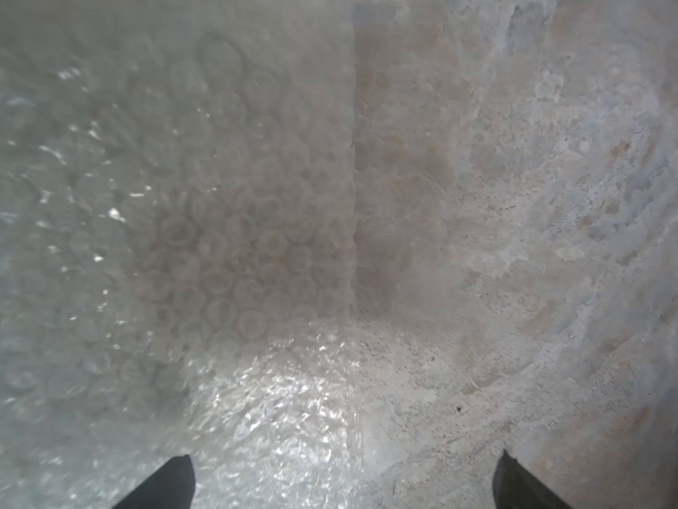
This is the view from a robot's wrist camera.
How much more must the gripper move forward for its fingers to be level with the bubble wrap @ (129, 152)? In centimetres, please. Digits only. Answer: 3.3
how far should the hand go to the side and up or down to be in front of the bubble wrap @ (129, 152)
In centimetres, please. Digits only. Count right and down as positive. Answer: -6.3, -7.8
